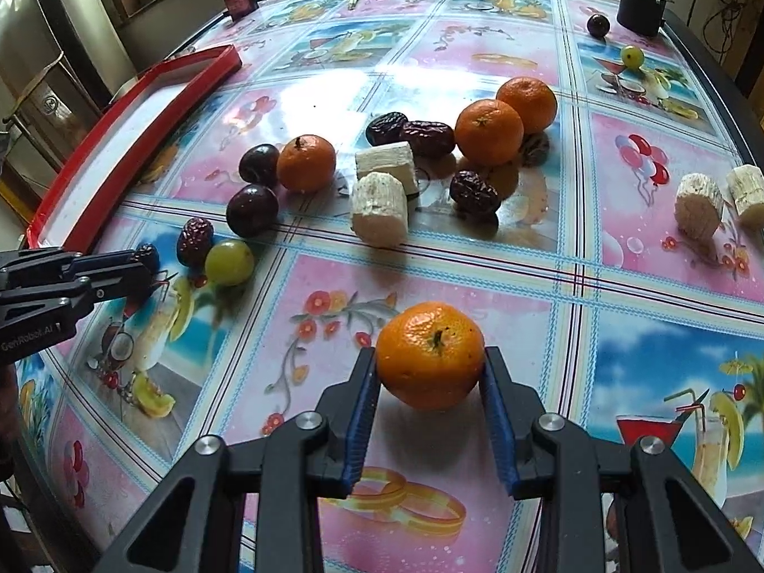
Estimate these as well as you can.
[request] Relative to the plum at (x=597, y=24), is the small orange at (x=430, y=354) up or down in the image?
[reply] down
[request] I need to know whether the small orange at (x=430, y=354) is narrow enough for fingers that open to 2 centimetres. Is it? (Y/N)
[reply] N
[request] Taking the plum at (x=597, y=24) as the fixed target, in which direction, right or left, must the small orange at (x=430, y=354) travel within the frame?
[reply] right
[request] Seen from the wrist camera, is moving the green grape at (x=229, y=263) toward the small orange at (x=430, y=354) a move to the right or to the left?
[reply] right
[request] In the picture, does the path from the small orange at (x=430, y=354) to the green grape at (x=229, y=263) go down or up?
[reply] up
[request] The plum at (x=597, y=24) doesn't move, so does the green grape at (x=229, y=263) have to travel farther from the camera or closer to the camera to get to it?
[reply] farther
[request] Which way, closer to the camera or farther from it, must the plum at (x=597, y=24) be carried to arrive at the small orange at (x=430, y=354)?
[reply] closer
